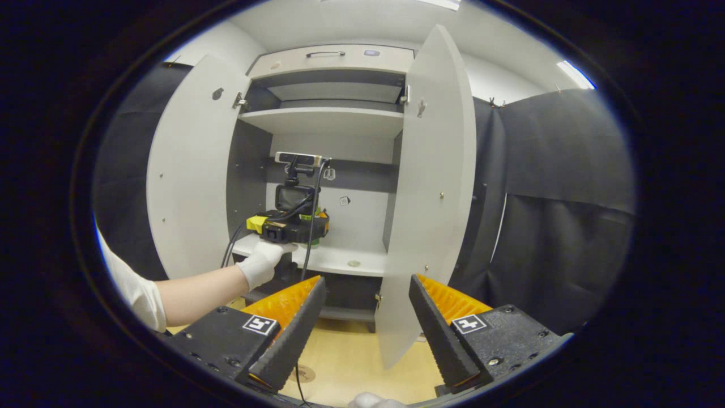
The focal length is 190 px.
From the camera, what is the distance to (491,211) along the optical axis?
930 mm

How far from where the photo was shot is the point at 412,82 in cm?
31.8

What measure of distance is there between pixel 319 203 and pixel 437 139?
58.6 centimetres

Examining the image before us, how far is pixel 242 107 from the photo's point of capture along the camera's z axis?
1.190ft

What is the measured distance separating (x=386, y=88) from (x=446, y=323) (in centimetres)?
67.6

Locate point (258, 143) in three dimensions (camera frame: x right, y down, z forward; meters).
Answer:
(-0.378, -0.264, 0.537)

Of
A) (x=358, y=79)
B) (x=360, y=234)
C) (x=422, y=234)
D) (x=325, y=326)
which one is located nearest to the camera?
(x=422, y=234)

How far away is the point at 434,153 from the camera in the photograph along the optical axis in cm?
22.1

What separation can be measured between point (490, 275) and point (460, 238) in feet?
3.989

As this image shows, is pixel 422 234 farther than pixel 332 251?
No

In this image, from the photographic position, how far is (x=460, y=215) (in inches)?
6.30

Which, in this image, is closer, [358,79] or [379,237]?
[358,79]

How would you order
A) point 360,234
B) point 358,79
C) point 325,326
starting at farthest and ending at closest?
point 360,234 > point 325,326 > point 358,79

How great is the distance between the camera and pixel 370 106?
626mm

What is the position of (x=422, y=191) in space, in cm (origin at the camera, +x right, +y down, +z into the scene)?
(9.0, -2.8, 26.4)

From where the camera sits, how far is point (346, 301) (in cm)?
58.4

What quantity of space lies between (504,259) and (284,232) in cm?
124.3

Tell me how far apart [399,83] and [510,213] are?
40.79 inches

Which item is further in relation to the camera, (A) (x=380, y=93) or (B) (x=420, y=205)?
(A) (x=380, y=93)

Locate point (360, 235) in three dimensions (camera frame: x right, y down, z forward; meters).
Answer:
(-0.011, 0.130, 0.752)

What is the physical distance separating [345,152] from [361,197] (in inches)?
8.38

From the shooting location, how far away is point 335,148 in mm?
681

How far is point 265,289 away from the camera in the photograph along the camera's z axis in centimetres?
53.7
